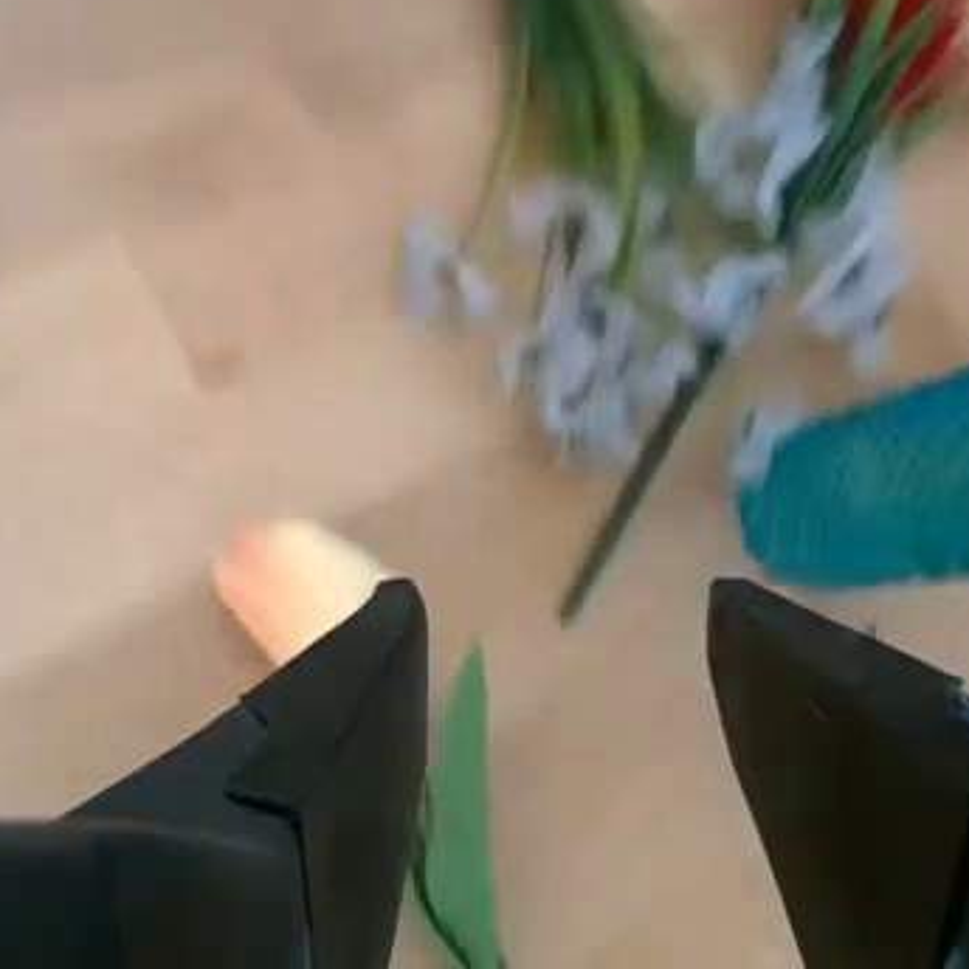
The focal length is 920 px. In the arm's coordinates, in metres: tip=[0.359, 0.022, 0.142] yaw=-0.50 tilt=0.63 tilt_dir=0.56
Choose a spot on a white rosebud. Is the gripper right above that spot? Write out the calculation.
White rosebud: pixel (294, 581)
Spot straight below the gripper: (329, 639)
Offset right in the image ≈ -0.013 m
Offset up in the image ≈ 0.015 m
Image right, in the arm's axes = (cos(yaw), sin(yaw)) = (cos(-0.50), sin(-0.50)) = (0.878, -0.479)
Image up, in the arm's axes = (-sin(yaw), cos(yaw)) = (0.479, 0.878)
Move = offset right · image right + offset up · image up = -0.013 · (0.878, -0.479) + 0.015 · (0.479, 0.878) = (-0.004, 0.019) m
New position = tip + move = (0.359, 0.022) + (-0.004, 0.019) = (0.355, 0.041) m
Length of the move = √((-0.004)² + 0.019²) = 0.019 m
Lined up (within 0.02 m)? 0.019 < 0.02, so yes
